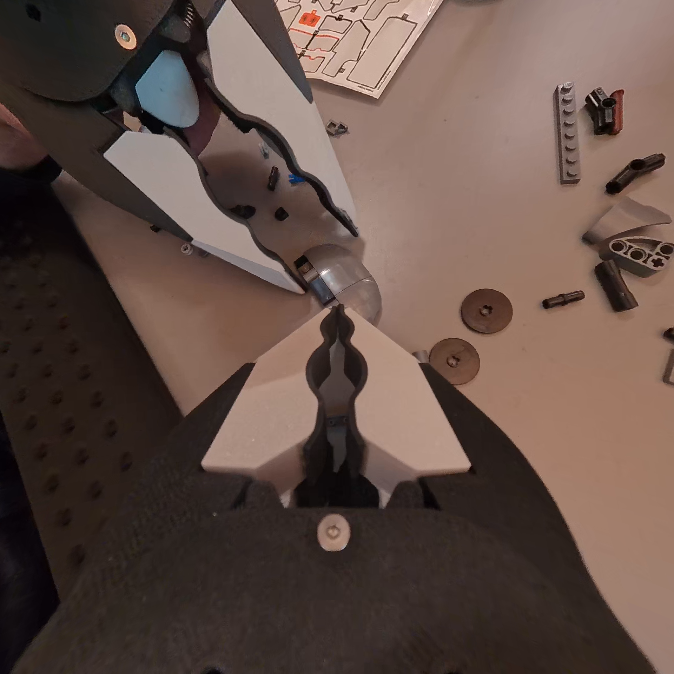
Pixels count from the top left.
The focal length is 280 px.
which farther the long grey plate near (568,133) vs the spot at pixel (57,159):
The long grey plate near (568,133).
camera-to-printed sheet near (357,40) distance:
21 centimeters.
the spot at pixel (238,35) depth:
11 centimeters.
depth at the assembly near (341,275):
16 centimeters.
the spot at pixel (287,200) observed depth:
19 centimeters.
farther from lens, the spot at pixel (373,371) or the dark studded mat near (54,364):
The dark studded mat near (54,364).
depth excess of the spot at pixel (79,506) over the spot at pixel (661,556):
4 centimeters.
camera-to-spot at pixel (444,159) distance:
17 centimeters.
